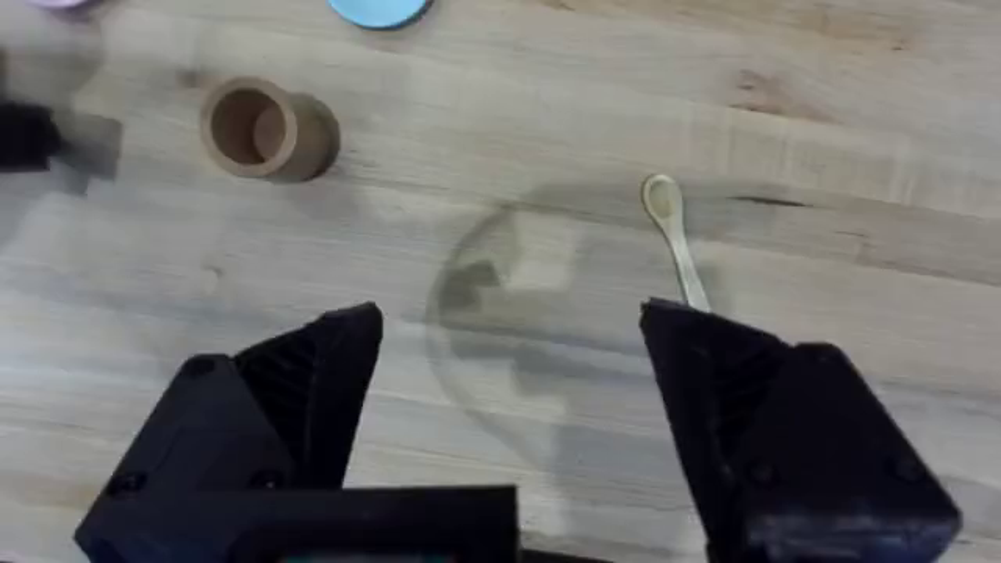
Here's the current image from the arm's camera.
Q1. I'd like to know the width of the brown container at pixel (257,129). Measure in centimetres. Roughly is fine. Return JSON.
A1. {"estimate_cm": 5}

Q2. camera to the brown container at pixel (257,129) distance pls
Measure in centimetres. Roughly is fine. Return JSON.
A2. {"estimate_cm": 39}

